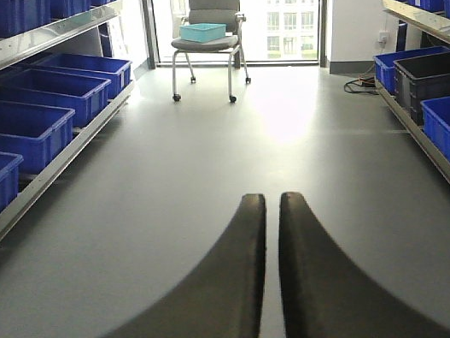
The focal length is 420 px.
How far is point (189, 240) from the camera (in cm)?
164.7
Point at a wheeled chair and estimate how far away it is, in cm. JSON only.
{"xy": [211, 13], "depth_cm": 345.1}
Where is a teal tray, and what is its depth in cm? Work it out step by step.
Position in the image: (202, 32)
Edges: (179, 32), (225, 32)
Size in the image = 225 - 179 = 46 px
Real size ≈ 34.8 cm
Depth = focal length · real size / size in the image = 420 · 34.8 / 46 = 317.7 cm
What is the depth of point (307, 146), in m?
2.412
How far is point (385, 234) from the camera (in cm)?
164.0
